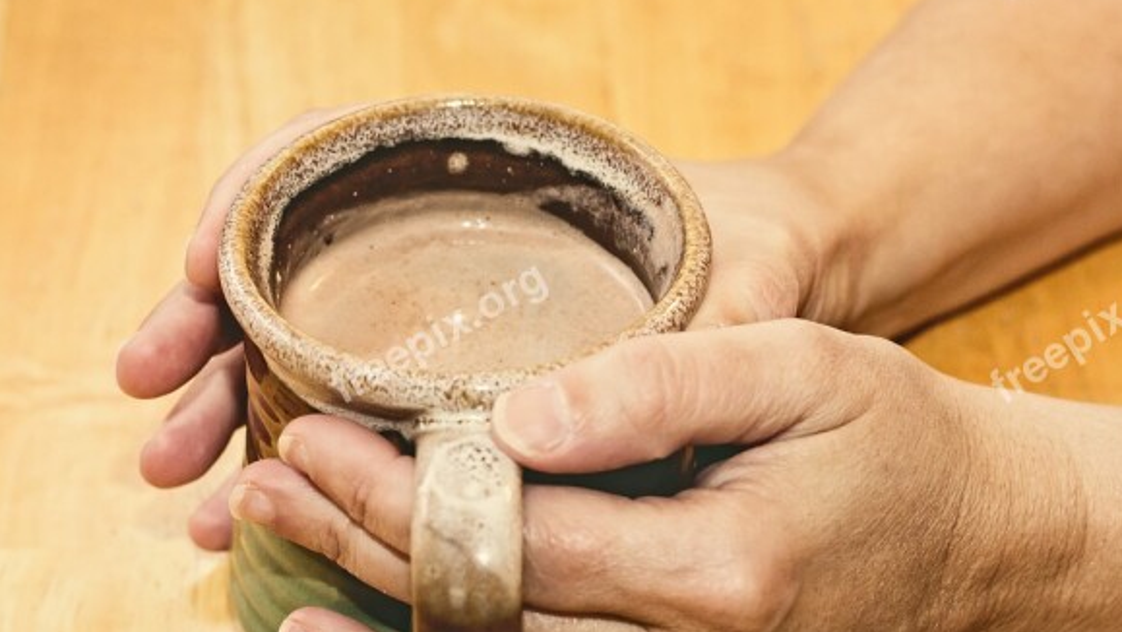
Lengthwise, the mug rim comes in at around 0.083 metres.
The camera is separated from the mug rim by 0.412 metres.
